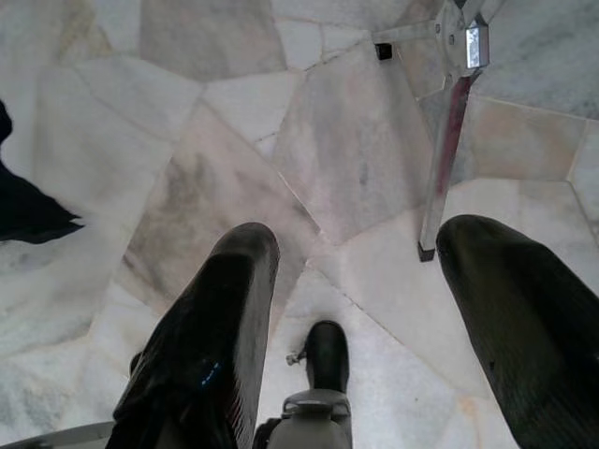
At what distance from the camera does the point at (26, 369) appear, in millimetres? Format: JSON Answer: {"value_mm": 696}
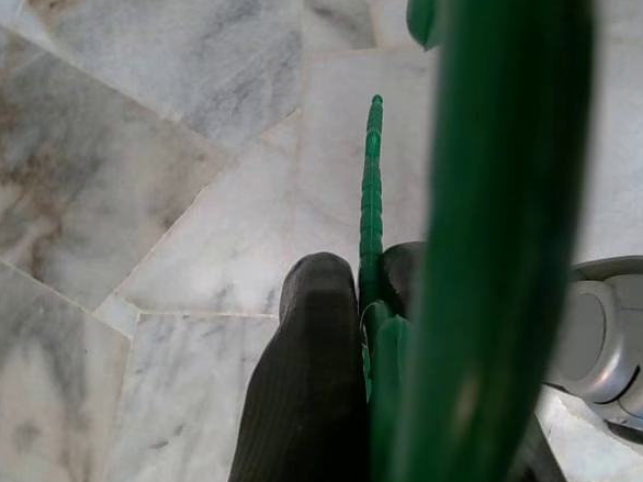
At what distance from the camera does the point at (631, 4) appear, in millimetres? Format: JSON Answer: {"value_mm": 577}
